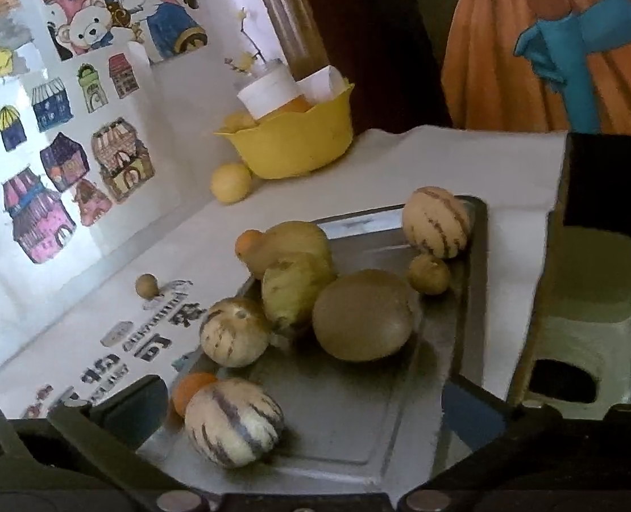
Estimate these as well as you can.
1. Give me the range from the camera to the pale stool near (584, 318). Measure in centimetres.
56.5
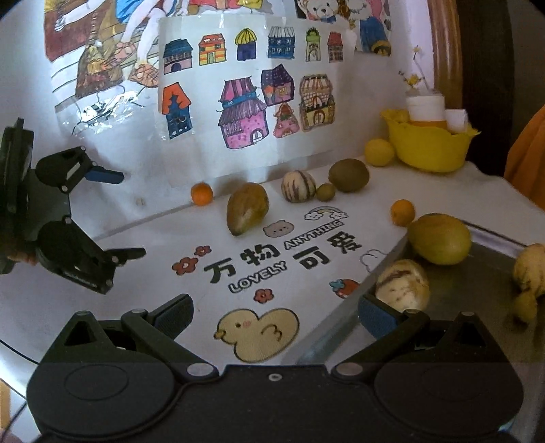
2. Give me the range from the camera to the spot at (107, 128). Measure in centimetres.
28.3
